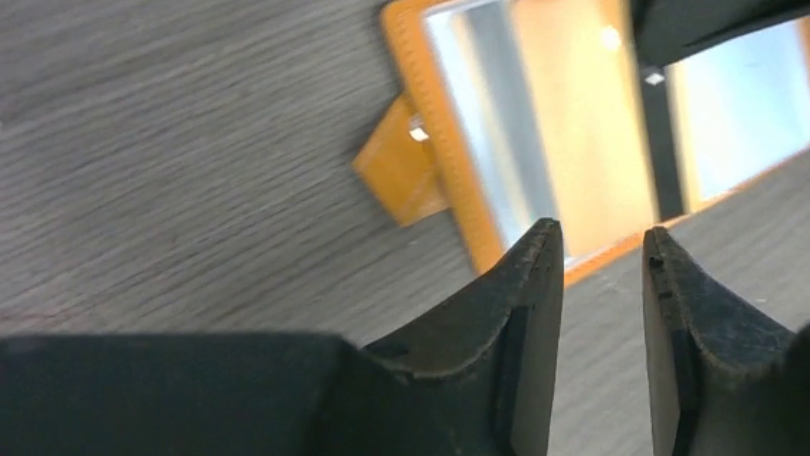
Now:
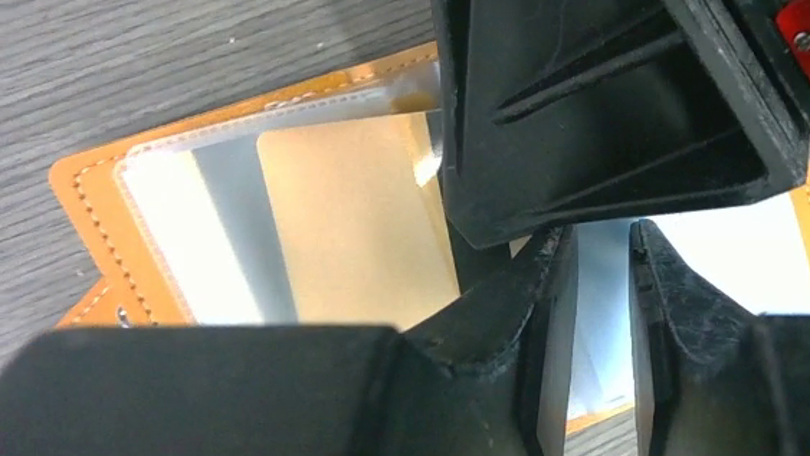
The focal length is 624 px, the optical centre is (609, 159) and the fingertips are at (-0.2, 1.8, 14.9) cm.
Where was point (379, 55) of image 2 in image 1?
out of view
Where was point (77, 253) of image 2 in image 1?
[389, 75]
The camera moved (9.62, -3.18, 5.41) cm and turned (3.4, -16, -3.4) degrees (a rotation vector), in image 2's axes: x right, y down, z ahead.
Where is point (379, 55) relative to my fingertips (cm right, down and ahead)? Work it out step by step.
In image 1: out of view, so can't triangulate
Depth: about 14.1 cm
Right of the camera = (x - centre x) * depth / focal length = (379 - 609) * 14.1 / 624 = -5.2 cm
Down from the camera = (y - centre y) * depth / focal length = (55 - 159) * 14.1 / 624 = -2.3 cm
Offset = (right, down, depth) - fingertips = (-5.2, -2.3, 14.1) - (-0.2, 1.8, 14.9) = (-5.0, -4.1, -0.8) cm
Between the fingers? no
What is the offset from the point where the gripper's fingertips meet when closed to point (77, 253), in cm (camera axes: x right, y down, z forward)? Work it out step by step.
In image 1: (389, 75)
Lens distortion: small
With the camera's turn undone = (389, 75) rotated by (-3.4, 16, 3.4) degrees = (576, 109)
Disparity in x = 576 - 77 = 499 px
Pixels from centre = 576 - 609 = -33 px
Depth = (focal length * move right - pixels from centre * move ahead) / disparity = (624 * 9.62 - (-33) * 5.41) / 499 = (6002.88 - (-178.53)) / 499 = 6181.41 / 499 = 12.4 cm
Right of the camera = (x - centre x) * depth / focal length = (77 - 609) * 12.4 / 624 = -10.6 cm
Down from the camera = (y - centre y) * depth / focal length = (253 - 159) * 12.4 / 624 = 1.9 cm
Offset = (right, down, depth) - fingertips = (-10.6, 1.9, 12.4) - (-0.2, 1.8, 14.9) = (-10.4, 0.1, -2.5) cm
Between the fingers? no
